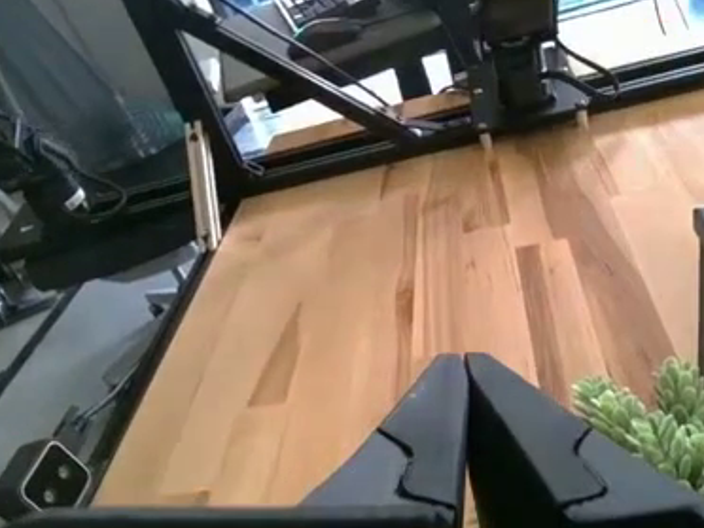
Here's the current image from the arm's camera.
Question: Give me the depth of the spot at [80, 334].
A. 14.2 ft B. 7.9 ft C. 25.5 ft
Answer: B

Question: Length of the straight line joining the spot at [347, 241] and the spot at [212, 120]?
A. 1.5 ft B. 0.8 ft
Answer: B

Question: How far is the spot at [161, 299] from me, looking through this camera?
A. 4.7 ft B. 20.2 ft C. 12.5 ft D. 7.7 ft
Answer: D

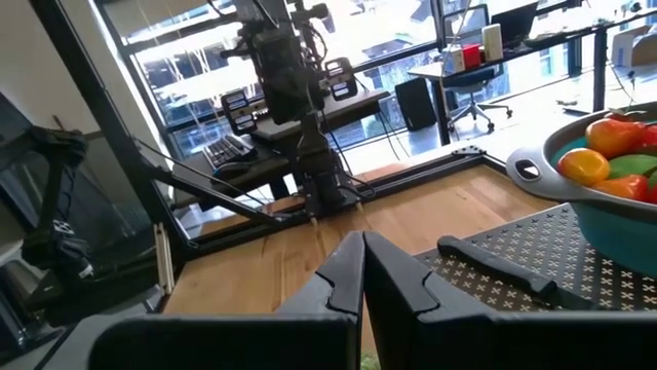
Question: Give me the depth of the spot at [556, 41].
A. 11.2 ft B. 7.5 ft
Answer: B

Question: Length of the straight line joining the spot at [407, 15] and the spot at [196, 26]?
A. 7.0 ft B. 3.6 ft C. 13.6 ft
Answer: A

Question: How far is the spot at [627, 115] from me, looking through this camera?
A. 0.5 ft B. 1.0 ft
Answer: B

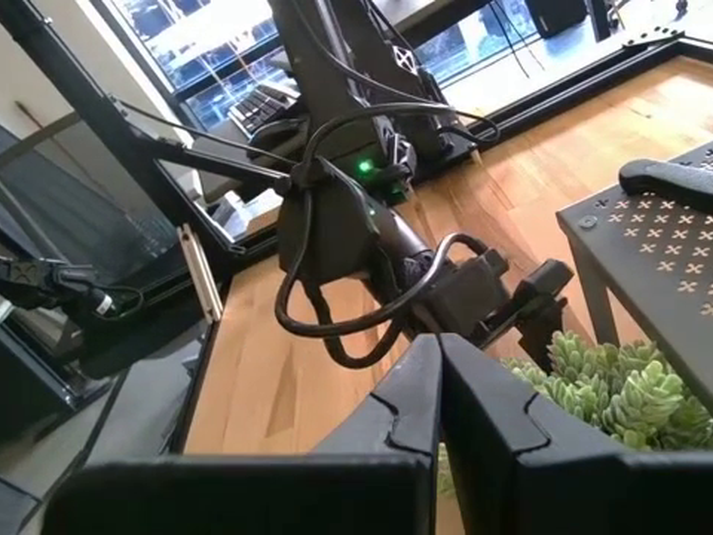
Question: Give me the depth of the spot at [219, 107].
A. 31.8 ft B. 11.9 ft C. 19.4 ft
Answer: B

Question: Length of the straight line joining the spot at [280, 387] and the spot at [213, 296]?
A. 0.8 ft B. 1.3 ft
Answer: A

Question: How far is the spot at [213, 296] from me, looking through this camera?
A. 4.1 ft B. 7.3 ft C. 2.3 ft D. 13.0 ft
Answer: C

